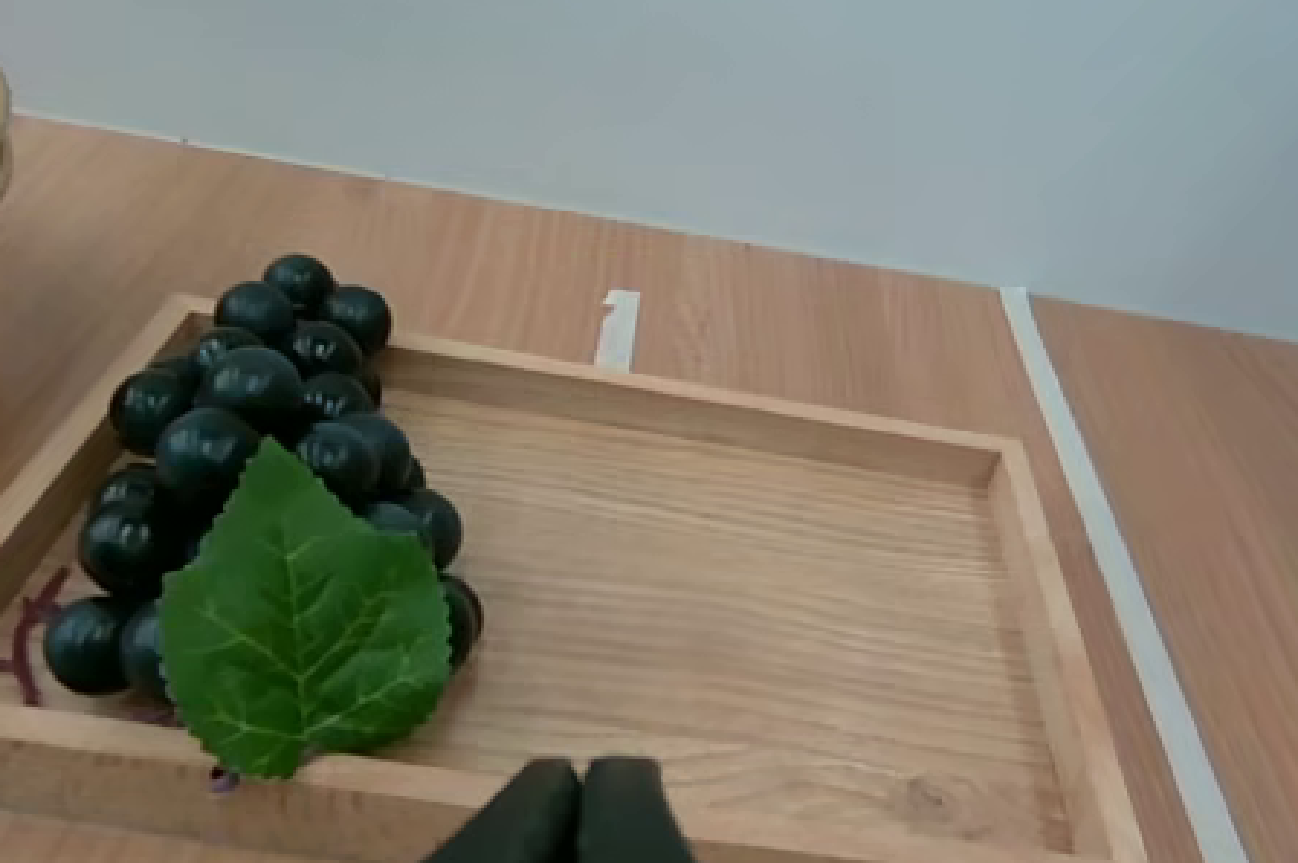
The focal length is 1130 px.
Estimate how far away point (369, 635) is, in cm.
21.9
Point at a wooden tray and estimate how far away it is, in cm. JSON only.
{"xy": [789, 603], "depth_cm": 30.0}
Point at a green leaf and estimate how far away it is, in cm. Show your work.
Position in the image: (308, 635)
Edge pixels: (219, 761), (377, 533)
Span in pixels = √((377 - 219)² + (761 - 533)²) = 277 px
Actual span ≈ 5.0 cm
Distance from the camera = focal length · actual span / span in pixels = 1130 · 5.0 / 277 = 20.4 cm
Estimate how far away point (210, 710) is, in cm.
19.8
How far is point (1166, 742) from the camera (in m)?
0.298
